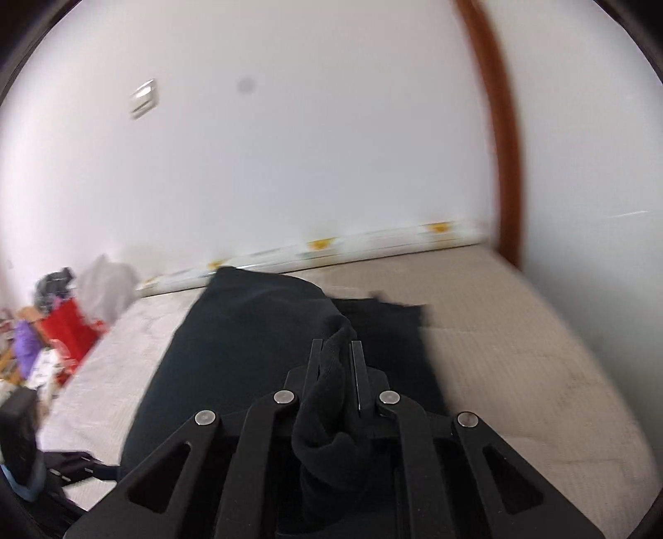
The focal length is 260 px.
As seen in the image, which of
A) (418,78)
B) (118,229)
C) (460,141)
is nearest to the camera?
(418,78)

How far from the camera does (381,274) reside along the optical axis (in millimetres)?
441

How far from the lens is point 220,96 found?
397 mm

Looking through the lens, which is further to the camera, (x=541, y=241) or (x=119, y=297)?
(x=119, y=297)

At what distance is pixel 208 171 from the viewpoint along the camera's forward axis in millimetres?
472

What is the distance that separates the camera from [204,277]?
0.526 meters

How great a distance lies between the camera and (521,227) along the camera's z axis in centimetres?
45.7

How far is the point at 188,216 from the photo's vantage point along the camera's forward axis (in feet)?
1.696

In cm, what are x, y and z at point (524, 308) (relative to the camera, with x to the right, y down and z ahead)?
(25.5, 3.7, 28.2)

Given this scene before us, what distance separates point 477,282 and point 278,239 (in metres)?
0.396

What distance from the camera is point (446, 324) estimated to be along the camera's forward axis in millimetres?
298

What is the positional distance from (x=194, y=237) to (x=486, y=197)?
0.668 m

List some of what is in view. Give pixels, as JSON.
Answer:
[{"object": "sweater", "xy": [248, 331]}]

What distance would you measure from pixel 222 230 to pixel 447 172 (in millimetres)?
497

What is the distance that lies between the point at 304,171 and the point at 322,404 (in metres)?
0.475

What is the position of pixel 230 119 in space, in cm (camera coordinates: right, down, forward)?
(-21.9, -33.3, 42.3)

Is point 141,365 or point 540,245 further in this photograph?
point 540,245

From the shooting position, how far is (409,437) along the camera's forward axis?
0.198ft
